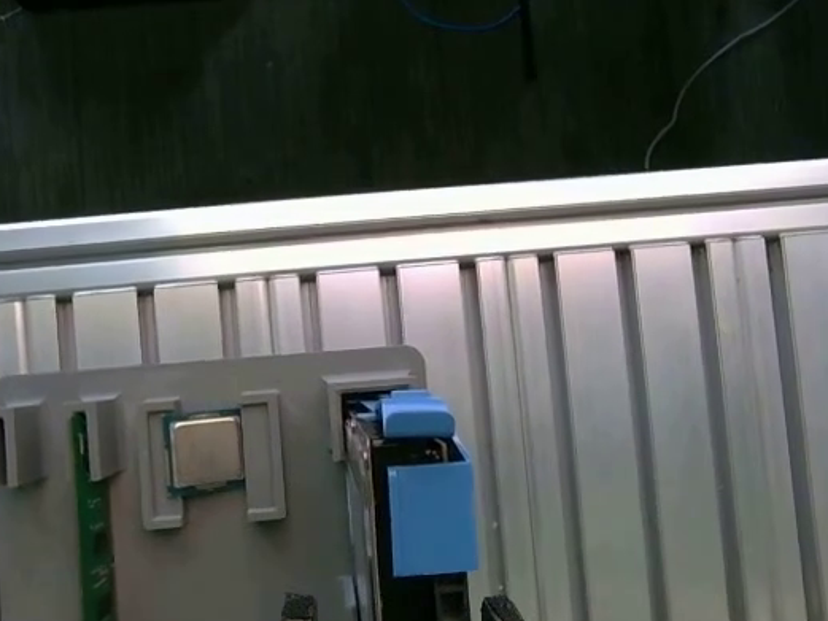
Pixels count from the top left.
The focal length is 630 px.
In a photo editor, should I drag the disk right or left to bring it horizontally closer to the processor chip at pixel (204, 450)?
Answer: Left
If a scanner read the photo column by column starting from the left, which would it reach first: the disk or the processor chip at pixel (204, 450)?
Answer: The processor chip
